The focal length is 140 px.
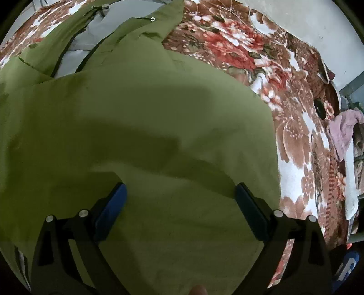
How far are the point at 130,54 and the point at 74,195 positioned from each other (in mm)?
157

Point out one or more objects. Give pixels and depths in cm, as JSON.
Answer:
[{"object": "olive jacket", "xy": [141, 127], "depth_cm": 11.8}, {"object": "floral blanket", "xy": [293, 141], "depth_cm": 21.0}]

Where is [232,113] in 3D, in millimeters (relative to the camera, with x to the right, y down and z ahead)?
(58, -39, 151)

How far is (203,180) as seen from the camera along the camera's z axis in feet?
0.391

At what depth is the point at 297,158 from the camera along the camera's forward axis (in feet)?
0.656

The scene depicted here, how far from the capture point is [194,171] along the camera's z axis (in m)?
0.120

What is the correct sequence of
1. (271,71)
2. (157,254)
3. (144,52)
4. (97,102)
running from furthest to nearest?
1. (271,71)
2. (144,52)
3. (97,102)
4. (157,254)

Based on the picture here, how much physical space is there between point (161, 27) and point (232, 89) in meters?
0.150

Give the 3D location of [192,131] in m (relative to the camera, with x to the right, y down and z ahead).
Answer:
(0.009, -0.015, 0.130)

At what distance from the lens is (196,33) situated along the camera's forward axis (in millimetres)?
238

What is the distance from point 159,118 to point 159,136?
0.016 meters

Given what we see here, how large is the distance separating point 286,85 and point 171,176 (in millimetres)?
378

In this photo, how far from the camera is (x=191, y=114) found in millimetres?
134

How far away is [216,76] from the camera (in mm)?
163

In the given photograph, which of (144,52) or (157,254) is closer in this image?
(157,254)

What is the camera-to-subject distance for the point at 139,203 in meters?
0.102

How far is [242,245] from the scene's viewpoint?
4.16 inches

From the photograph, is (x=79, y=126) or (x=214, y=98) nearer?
(x=79, y=126)
